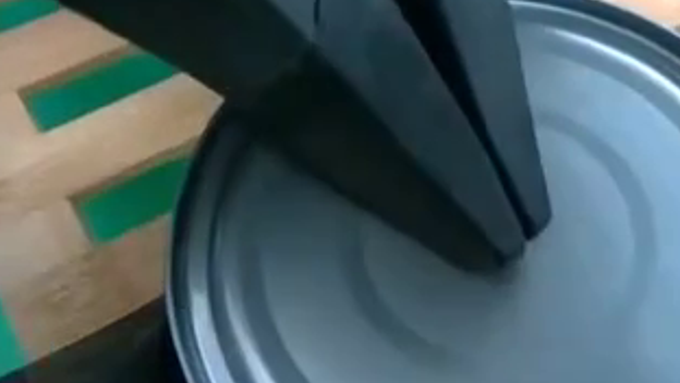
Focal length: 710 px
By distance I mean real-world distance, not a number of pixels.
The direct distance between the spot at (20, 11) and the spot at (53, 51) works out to 2 centimetres.
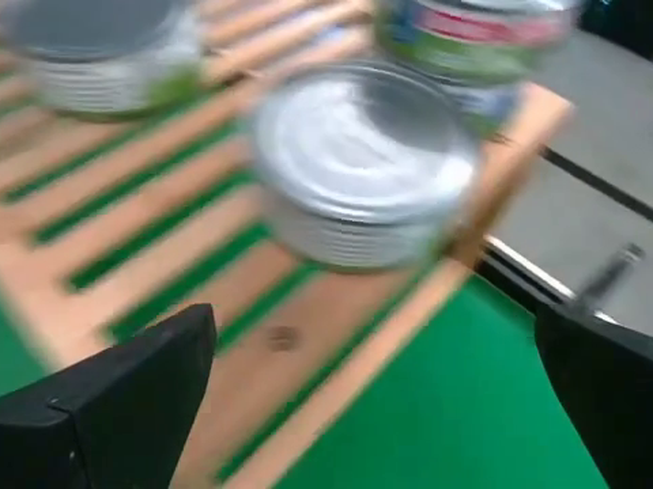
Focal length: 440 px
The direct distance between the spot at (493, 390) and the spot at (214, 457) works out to 25 centimetres.
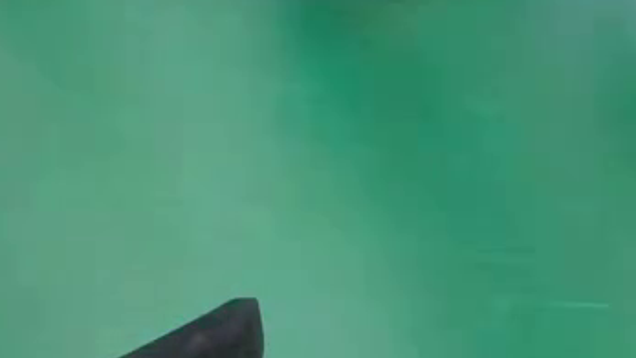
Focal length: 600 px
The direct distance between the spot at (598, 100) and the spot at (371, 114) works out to 11 centimetres.
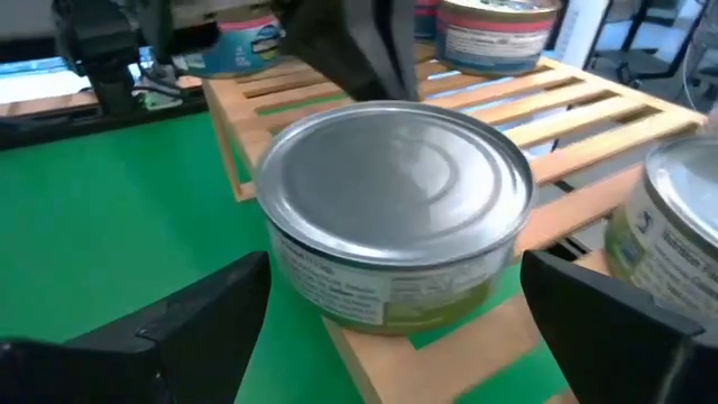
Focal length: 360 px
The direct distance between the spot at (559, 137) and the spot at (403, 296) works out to 16 centimetres.
